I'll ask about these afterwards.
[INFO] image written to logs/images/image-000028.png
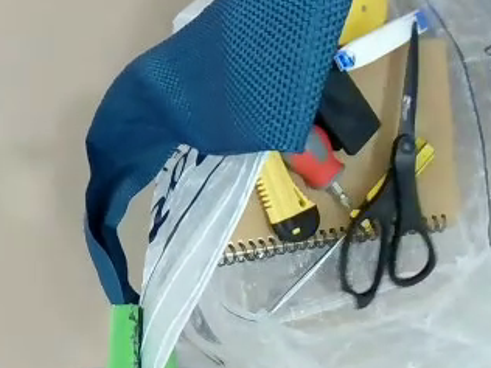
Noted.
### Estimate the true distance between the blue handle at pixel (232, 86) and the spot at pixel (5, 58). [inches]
12.7 inches

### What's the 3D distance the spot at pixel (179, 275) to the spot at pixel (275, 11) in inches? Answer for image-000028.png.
2.4 inches

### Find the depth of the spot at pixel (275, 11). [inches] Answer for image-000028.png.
3.8 inches

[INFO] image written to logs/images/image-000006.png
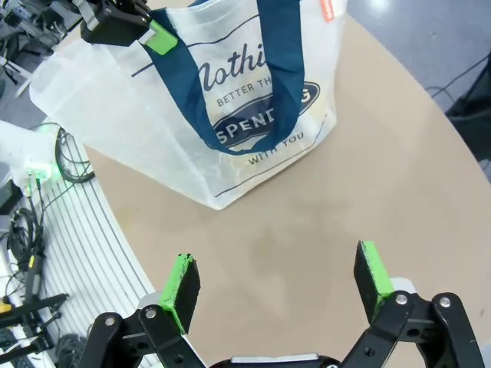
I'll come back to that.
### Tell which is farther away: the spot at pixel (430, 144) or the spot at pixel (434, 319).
The spot at pixel (430, 144)

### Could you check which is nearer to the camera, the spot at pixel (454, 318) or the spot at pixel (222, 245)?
The spot at pixel (454, 318)

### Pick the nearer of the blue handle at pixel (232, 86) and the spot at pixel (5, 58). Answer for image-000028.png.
The blue handle at pixel (232, 86)

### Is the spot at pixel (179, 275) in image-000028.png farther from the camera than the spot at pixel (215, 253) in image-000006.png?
No

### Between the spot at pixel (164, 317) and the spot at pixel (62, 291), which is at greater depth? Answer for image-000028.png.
The spot at pixel (62, 291)

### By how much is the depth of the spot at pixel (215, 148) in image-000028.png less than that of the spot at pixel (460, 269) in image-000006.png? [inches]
9.0 inches

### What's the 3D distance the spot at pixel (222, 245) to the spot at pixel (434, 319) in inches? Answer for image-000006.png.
15.6 inches

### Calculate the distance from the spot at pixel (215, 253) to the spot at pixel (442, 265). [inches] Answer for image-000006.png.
14.9 inches

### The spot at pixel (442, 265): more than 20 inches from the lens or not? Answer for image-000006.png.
No

